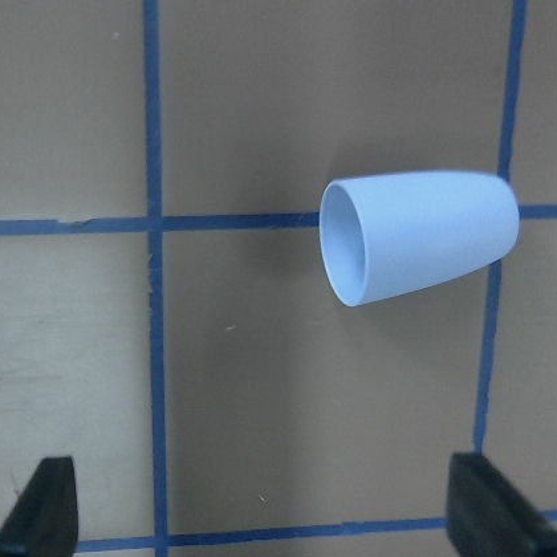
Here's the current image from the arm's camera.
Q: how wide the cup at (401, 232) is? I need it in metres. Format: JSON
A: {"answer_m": 0.069}
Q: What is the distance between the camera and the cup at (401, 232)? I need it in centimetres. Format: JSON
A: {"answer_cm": 35.3}
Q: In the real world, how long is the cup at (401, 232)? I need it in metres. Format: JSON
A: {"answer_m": 0.119}
